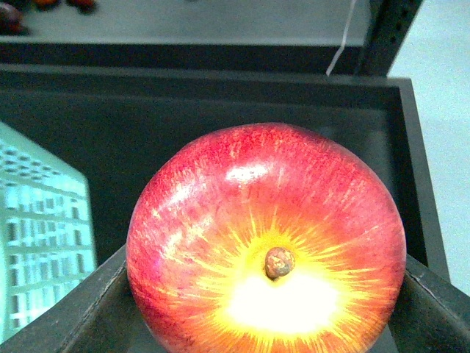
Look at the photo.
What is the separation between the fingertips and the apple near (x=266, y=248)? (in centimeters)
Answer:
3.5 centimeters
